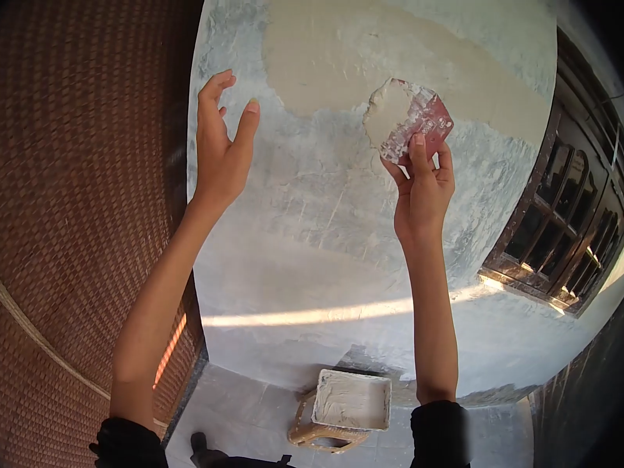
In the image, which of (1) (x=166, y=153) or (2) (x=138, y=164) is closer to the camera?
(2) (x=138, y=164)

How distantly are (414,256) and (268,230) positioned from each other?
1.551 feet

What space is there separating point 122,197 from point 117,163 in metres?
0.095

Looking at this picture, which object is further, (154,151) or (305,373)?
(305,373)

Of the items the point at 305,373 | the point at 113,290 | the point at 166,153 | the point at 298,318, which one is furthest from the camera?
the point at 305,373

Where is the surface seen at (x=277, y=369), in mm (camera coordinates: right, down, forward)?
(-181, 768, 1193)

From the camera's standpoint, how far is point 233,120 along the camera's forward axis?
1.622ft

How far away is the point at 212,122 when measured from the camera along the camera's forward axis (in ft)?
0.671

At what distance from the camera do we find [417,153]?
23.8 cm

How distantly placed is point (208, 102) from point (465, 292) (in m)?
0.834

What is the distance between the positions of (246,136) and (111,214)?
1.563ft

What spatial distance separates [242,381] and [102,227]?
128.6 centimetres

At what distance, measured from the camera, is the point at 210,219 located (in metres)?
0.235

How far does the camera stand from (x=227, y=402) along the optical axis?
3.546ft

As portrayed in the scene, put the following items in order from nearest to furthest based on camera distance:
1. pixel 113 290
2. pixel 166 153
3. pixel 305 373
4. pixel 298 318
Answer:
pixel 113 290, pixel 166 153, pixel 298 318, pixel 305 373

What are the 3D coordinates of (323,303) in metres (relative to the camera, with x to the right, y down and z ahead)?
(0.041, 0.236, 0.794)

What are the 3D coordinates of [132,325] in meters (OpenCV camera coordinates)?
(-0.192, 0.099, 0.191)

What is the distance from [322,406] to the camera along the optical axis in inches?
33.27

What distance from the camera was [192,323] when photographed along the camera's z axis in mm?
1160

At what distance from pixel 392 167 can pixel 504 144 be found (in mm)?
437

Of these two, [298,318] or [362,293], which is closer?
[362,293]

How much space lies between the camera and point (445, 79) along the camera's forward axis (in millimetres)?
376

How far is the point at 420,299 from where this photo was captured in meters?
0.266
